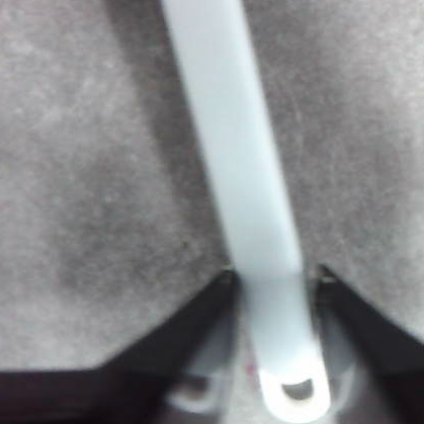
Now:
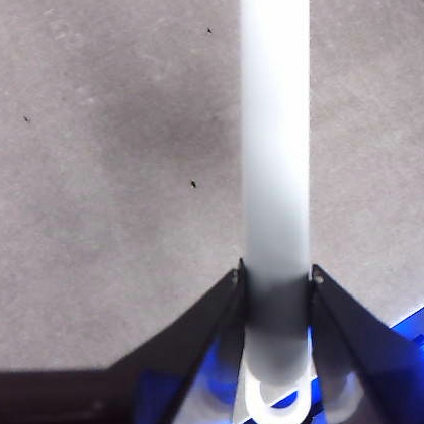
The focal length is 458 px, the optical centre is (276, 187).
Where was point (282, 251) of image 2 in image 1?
moved
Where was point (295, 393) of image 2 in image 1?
moved
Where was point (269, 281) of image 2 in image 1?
moved
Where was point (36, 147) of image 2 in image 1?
out of view
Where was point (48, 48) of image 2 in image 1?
out of view
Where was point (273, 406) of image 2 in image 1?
moved
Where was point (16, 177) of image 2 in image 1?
out of view
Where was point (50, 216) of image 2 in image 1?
out of view
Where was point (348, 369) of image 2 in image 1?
on the gripper
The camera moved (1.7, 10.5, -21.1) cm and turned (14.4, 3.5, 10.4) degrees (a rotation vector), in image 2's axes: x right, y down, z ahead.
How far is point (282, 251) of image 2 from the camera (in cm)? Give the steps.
In image 1: it moved, so can't triangulate
Depth by eye ≈ 11.8 cm
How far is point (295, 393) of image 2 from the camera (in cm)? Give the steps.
In image 1: it moved, so can't triangulate
Depth by eye ≈ 13.0 cm
